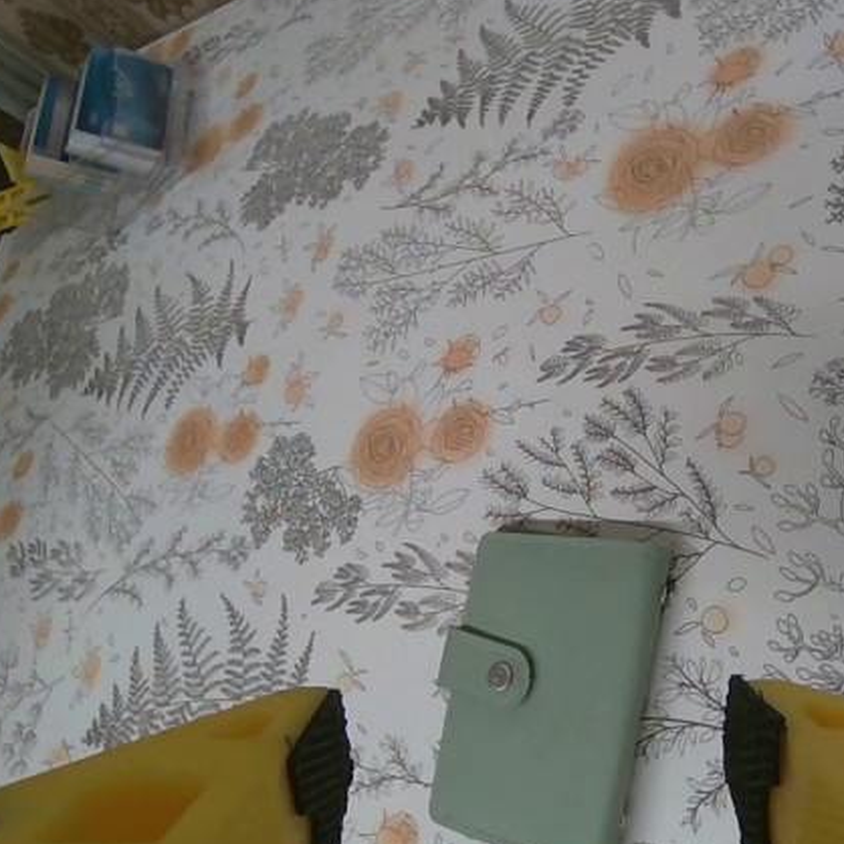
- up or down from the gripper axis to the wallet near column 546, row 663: down
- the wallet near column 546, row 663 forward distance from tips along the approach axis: 13.8 cm
